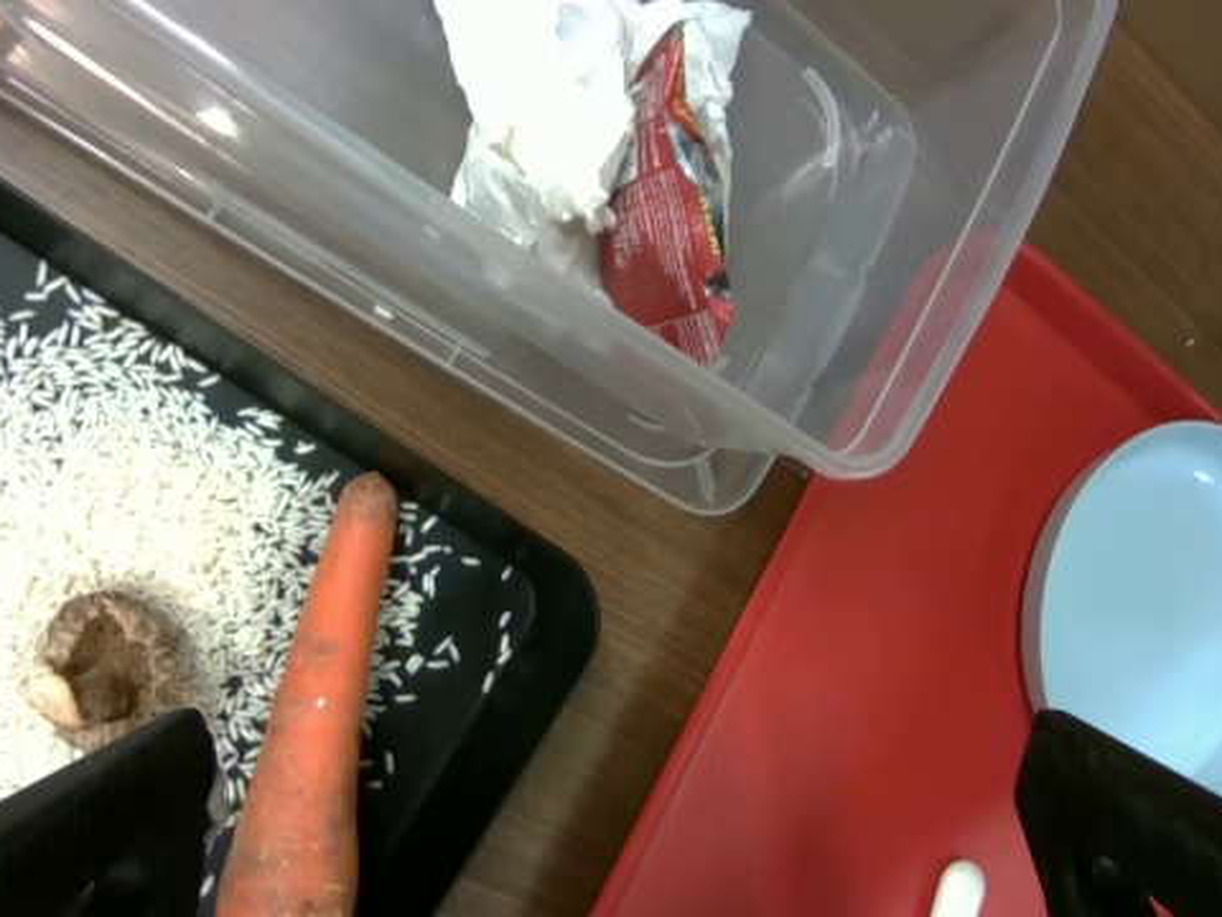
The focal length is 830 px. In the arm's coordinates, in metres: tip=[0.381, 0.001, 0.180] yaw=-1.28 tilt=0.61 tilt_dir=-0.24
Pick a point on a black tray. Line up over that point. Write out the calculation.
Black tray: at (497, 612)
Going straight down, the gripper lands at: (427, 594)
Error right in the picture ≈ 0.024 m
Error up in the picture ≈ -0.007 m
Picture right, in the arm's axes = (cos(yaw), sin(yaw)) = (cos(-1.28), sin(-1.28)) = (0.287, -0.958)
Picture up, in the arm's axes = (-sin(yaw), cos(yaw)) = (0.958, 0.287)
Move = error right × picture right + error up × picture up = 0.024 × (0.287, -0.958) + (-0.007) × (0.958, 0.287) = (0.000, -0.025) m
Goal = tip + move = (0.381, 0.001) + (0.000, -0.025) = (0.381, -0.024) m
Distance to move = √(0.000² + (-0.025)²) = 0.025 m
Lined up before moving (within 0.02 m)? 0.025 ≥ 0.02, so no
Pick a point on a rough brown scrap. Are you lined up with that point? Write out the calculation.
Rough brown scrap: at (100, 666)
Going straight down, the gripper lands at: (427, 594)
Error right in the picture ≈ -0.088 m
Error up in the picture ≈ -0.015 m
Picture right, in the arm's axes = (cos(yaw), sin(yaw)) = (cos(-1.28), sin(-1.28)) = (0.287, -0.958)
Picture up, in the arm's axes = (-sin(yaw), cos(yaw)) = (0.958, 0.287)
Move = error right × picture right + error up × picture up = -0.088 × (0.287, -0.958) + (-0.015) × (0.958, 0.287) = (-0.040, 0.080) m
Goal = tip + move = (0.381, 0.001) + (-0.040, 0.080) = (0.341, 0.081) m
Distance to move = √((-0.040)² + 0.080²) = 0.089 m
Lined up (within 0.02 m)? 0.089 ≥ 0.02, so no
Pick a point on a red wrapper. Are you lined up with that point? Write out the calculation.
Red wrapper: at (670, 235)
Going straight down, the gripper lands at: (427, 594)
Error right in the picture ≈ 0.061 m
Error up in the picture ≈ 0.109 m
Picture right, in the arm's axes = (cos(yaw), sin(yaw)) = (cos(-1.28), sin(-1.28)) = (0.287, -0.958)
Picture up, in the arm's axes = (-sin(yaw), cos(yaw)) = (0.958, 0.287)
Move = error right × picture right + error up × picture up = 0.061 × (0.287, -0.958) + 0.109 × (0.958, 0.287) = (0.122, -0.027) m
Goal = tip + move = (0.381, 0.001) + (0.122, -0.027) = (0.503, -0.026) m
Distance to move = √(0.122² + (-0.027)²) = 0.125 m
Lined up (within 0.02 m)? 0.125 ≥ 0.02, so no
